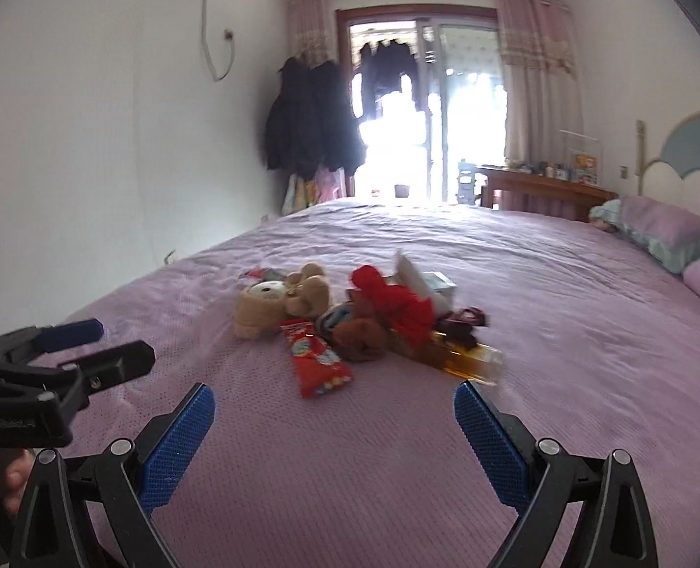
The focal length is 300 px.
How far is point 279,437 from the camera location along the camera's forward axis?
19.8 cm

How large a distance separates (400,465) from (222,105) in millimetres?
2050

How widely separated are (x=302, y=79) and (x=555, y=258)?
2.118 metres

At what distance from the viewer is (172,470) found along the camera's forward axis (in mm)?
65

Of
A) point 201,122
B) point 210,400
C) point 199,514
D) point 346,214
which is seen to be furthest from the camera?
point 201,122

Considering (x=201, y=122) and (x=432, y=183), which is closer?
(x=201, y=122)

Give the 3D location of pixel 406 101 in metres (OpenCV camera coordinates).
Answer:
(0.557, -1.746, 2.467)

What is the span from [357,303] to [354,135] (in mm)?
2217

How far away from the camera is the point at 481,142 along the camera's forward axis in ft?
7.274

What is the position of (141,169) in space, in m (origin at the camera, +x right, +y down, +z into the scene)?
(-0.990, -0.573, 1.127)

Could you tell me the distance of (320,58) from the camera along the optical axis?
203.7 cm

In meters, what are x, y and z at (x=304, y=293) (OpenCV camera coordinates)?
(-0.047, 0.009, 0.310)

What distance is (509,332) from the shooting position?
0.329 m

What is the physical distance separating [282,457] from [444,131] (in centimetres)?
269.4

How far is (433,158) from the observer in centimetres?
243.4

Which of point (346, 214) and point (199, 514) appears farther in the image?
point (346, 214)

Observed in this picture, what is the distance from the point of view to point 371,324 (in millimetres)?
280

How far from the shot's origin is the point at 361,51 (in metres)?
2.412

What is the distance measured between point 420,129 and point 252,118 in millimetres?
1481

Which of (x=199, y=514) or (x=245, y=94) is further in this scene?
(x=245, y=94)

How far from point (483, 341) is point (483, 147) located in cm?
248.5

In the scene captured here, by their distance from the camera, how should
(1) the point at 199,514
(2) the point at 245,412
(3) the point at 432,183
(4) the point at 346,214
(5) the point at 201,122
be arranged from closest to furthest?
(1) the point at 199,514 < (2) the point at 245,412 < (4) the point at 346,214 < (5) the point at 201,122 < (3) the point at 432,183

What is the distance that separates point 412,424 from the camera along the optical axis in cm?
21.3
